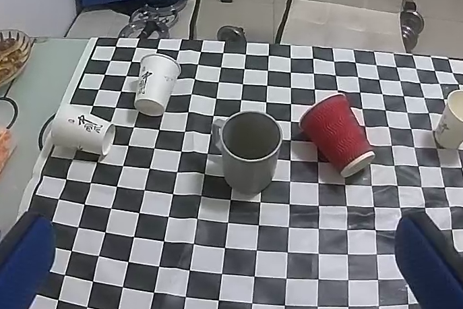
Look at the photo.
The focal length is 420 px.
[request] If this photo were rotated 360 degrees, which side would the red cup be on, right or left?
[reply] Right.
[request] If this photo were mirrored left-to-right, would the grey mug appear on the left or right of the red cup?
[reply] Right.
